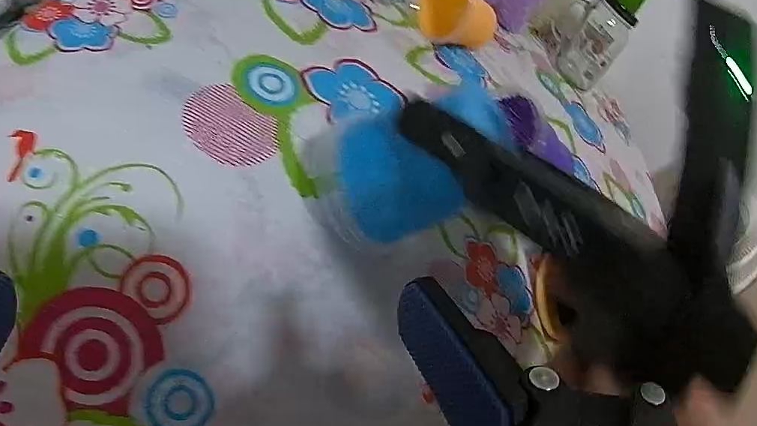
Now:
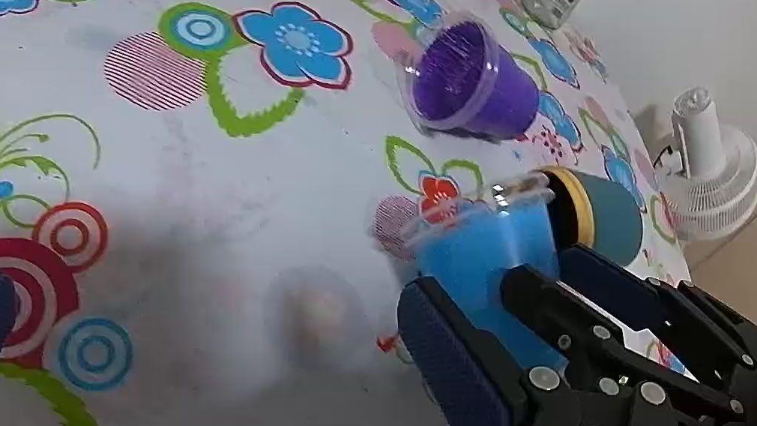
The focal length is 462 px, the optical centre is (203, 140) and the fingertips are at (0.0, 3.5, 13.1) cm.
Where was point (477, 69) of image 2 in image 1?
[522, 140]
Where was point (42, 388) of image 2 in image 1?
out of view
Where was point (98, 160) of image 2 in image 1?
[180, 213]
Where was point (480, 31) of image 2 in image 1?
[529, 106]
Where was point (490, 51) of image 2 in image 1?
[538, 125]
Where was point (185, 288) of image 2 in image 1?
[260, 341]
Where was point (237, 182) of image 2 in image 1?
[308, 242]
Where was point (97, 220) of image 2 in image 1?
[180, 274]
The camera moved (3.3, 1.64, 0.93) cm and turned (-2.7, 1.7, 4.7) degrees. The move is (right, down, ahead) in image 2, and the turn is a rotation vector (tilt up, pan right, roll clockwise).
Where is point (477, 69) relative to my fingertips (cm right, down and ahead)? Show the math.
In image 1: (522, 140)
Lens distortion: too large to triangulate
Estimated depth ~ 26.1 cm
Right of the camera ~ 17.9 cm
Down from the camera ~ -4.6 cm
From the fingertips = (right, down, depth) - fingertips = (17.9, -4.6, 26.1) - (0.0, 3.5, 13.1) = (17.9, -8.1, 13.0) cm
Between the fingers? no
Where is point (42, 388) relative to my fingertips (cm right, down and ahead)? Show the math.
In image 1: out of view, so can't triangulate
Estimated depth ~ 13.8 cm
Right of the camera ~ -5.7 cm
Down from the camera ~ 8.7 cm
From the fingertips = (right, down, depth) - fingertips = (-5.7, 8.7, 13.8) - (0.0, 3.5, 13.1) = (-5.7, 5.2, 0.7) cm
Between the fingers? no
